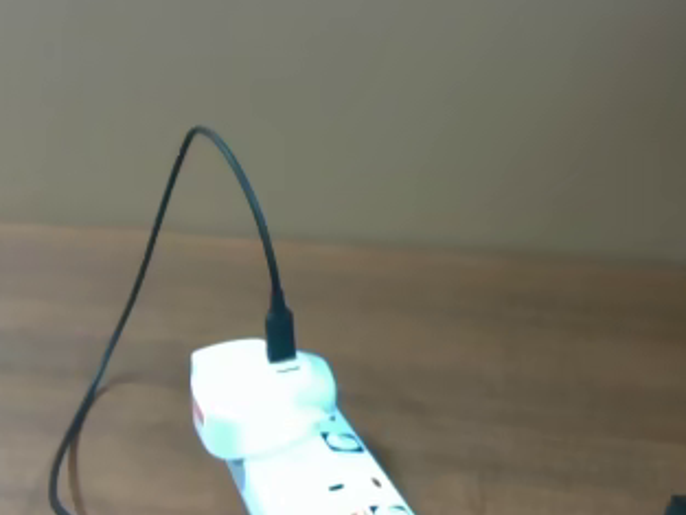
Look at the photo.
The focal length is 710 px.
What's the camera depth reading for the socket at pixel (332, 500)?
319 mm.

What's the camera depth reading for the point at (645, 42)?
572 mm.

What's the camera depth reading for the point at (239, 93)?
600 mm.

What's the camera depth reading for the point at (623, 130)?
602 mm.

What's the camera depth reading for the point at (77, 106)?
610 mm.

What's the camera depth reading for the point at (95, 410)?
406 mm.

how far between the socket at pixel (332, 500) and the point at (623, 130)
428 mm.

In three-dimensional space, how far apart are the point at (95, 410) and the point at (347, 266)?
258 mm.

